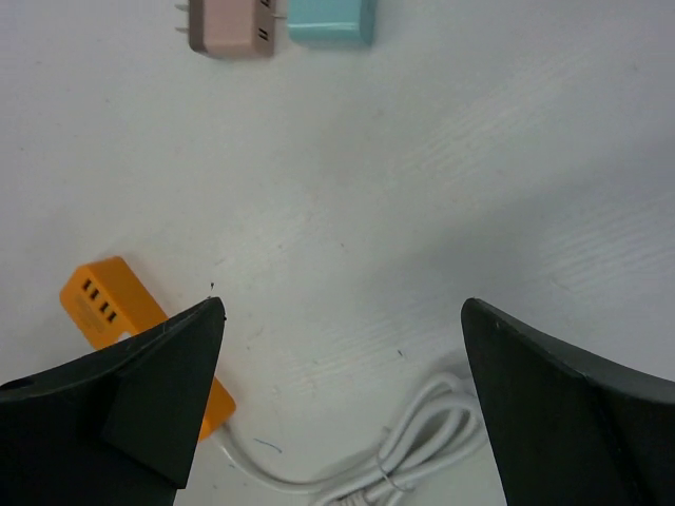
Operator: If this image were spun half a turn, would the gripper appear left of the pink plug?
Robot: yes
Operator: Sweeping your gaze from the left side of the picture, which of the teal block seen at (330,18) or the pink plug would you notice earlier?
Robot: the pink plug
